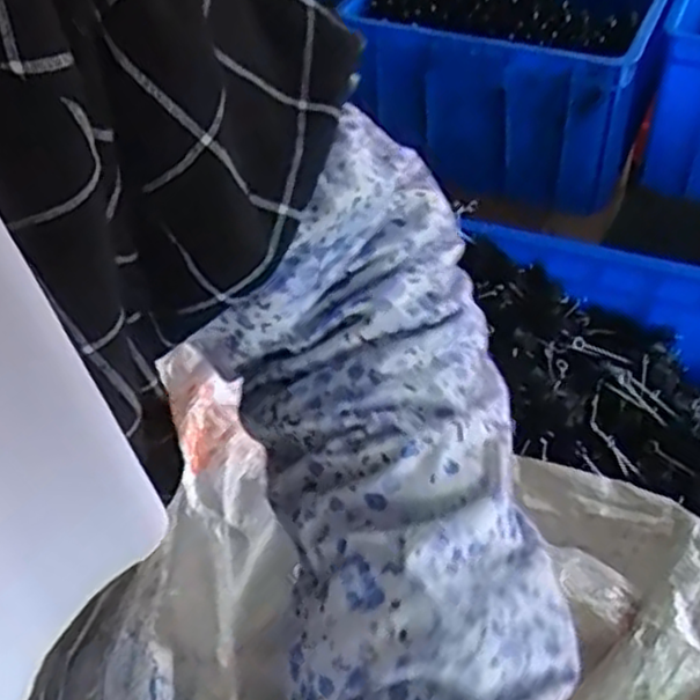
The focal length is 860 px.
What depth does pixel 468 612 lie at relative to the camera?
0.241m

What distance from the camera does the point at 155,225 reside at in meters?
0.252

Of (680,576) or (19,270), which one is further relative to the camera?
(680,576)

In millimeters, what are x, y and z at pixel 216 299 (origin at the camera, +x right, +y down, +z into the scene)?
(-41, -16, 265)

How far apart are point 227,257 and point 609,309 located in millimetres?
730

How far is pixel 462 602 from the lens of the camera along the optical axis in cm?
24.3

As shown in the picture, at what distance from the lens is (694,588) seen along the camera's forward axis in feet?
1.381

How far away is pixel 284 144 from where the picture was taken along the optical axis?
261 mm

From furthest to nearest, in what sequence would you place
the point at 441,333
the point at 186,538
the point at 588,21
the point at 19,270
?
the point at 588,21, the point at 186,538, the point at 441,333, the point at 19,270

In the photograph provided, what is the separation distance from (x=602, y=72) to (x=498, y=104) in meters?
0.138

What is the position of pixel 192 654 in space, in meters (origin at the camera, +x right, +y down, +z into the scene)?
(-0.071, 0.138, 0.403)

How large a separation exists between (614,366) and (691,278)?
0.168 metres

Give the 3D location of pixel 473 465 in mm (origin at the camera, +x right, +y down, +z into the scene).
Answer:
(39, 37, 275)

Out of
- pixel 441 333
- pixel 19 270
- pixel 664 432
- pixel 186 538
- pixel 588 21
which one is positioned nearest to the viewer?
pixel 19 270

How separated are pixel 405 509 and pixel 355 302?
7.0 cm

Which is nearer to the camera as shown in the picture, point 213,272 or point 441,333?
point 213,272

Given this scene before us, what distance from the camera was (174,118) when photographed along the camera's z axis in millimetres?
221

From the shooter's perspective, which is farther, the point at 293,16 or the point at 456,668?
the point at 293,16

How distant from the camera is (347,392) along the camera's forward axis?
0.284 metres

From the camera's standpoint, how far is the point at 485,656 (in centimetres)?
23.7

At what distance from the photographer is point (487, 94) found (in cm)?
112.9

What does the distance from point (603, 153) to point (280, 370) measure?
941 millimetres

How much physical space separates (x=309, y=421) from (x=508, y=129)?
93.7cm
